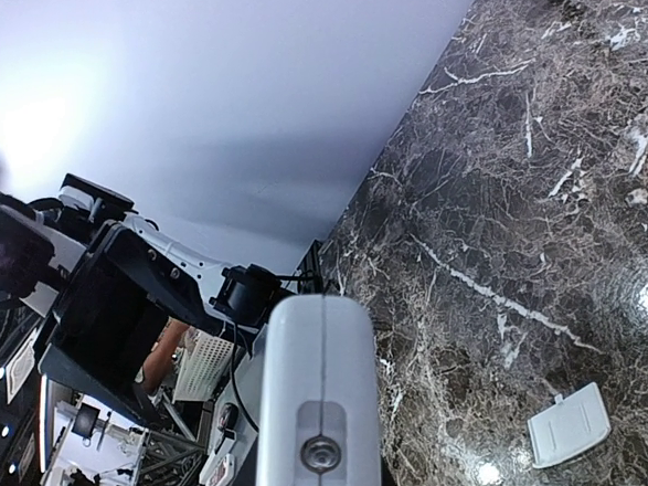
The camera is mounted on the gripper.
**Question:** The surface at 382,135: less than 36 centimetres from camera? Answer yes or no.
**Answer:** No

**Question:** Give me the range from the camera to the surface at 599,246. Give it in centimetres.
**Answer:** Depth: 19.7 centimetres.

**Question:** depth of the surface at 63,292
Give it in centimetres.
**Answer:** The depth is 18.8 centimetres.

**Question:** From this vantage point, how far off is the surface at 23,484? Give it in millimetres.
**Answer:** Around 3229 millimetres.

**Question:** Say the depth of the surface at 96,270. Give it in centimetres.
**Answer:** Maybe 18.7 centimetres.

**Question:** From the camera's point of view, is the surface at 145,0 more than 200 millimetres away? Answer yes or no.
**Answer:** Yes

